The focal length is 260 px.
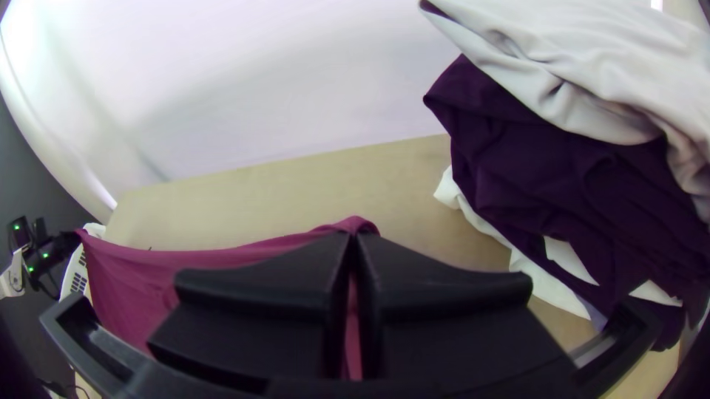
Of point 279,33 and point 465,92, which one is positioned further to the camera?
point 279,33

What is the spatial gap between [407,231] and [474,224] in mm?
71

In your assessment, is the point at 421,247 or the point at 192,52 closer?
the point at 421,247

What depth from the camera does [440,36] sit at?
31.8 centimetres

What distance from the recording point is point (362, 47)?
13.57 inches

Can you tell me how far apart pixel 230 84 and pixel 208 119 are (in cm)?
10.8

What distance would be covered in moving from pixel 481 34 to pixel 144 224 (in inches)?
25.43

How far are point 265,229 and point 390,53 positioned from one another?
306 mm

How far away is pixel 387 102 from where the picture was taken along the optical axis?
0.407 meters

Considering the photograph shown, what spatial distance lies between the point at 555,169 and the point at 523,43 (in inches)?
2.95

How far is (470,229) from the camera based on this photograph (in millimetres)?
237

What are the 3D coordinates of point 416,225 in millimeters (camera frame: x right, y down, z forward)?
(64, 60, 260)

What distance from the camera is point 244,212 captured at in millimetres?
343

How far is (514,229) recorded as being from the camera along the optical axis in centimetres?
17.3

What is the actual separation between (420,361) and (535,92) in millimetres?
130

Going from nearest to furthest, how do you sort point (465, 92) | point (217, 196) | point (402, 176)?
point (465, 92), point (402, 176), point (217, 196)

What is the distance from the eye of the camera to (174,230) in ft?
1.199

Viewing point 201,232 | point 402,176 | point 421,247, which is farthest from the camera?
point 201,232

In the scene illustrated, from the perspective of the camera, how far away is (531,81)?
0.337 feet

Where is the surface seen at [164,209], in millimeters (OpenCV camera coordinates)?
(-398, 83, 415)

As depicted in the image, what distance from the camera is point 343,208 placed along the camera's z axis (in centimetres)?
30.1

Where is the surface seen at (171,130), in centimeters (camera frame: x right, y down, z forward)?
(-43.2, -9.2, 47.6)

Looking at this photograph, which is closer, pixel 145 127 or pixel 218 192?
pixel 218 192
